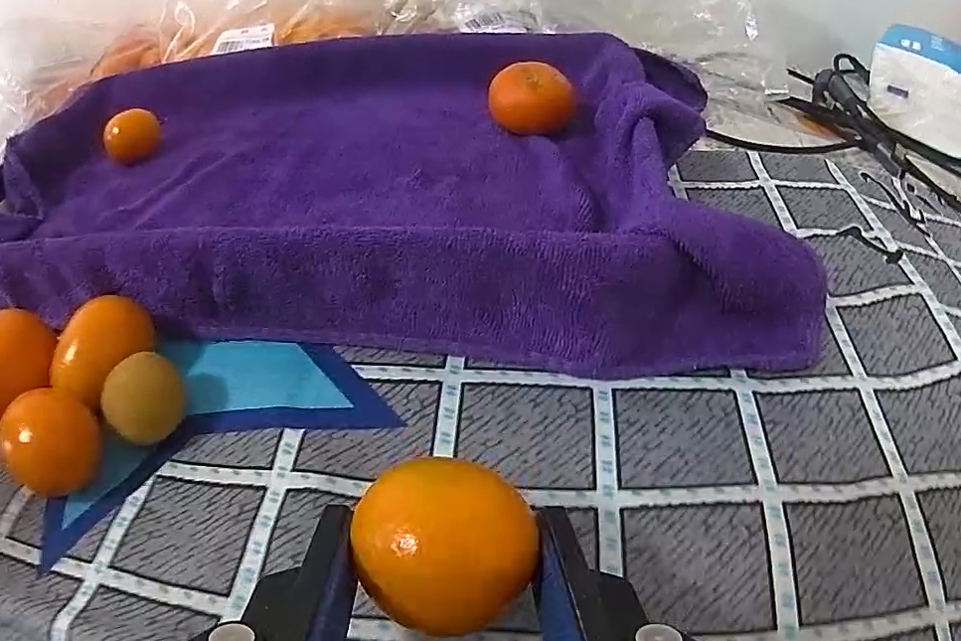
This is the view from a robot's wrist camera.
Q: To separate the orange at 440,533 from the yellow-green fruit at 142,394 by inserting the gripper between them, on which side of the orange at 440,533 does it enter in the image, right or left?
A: left
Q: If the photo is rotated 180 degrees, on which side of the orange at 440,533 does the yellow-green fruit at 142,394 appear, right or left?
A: right
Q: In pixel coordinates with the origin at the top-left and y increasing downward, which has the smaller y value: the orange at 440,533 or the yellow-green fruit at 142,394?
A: the yellow-green fruit
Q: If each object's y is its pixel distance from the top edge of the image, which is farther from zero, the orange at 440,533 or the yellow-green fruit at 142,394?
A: the orange
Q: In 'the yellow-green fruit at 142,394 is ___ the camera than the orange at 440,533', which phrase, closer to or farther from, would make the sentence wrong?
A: closer to
